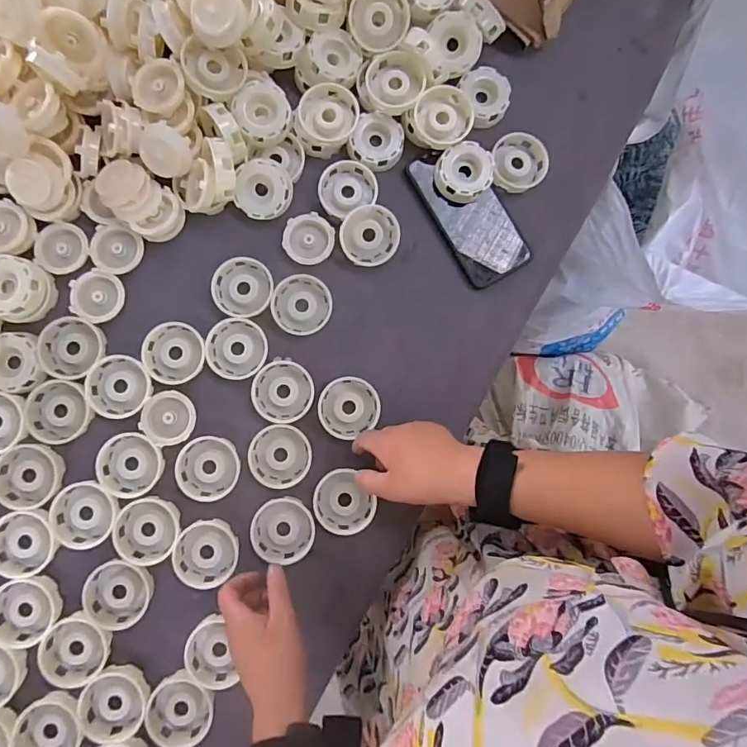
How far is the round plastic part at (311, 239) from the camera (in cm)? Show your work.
Edges: (281, 239), (335, 239)
True size: about 5.7 cm
Apparent size = 335 - 281 = 54 px
Focal length: about 470 px
Depth = focal length * true size / apparent size = 470 * 5.7 / 54 = 49.6 cm
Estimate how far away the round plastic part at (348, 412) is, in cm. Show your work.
Edges: (349, 376), (348, 441)
True size: about 6.6 cm
Apparent size = sqrt((349 - 348)^2 + (441 - 376)^2) = 65 px
Depth = focal length * true size / apparent size = 470 * 6.6 / 65 = 47.7 cm
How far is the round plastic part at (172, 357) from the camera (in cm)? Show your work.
Edges: (174, 321), (174, 386)
True size: about 6.7 cm
Apparent size = 386 - 321 = 65 px
Depth = focal length * true size / apparent size = 470 * 6.7 / 65 = 48.4 cm
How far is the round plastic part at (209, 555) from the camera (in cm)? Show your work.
Edges: (205, 520), (205, 590)
True size: about 6.9 cm
Apparent size = 590 - 520 = 70 px
Depth = focal length * true size / apparent size = 470 * 6.9 / 70 = 46.3 cm
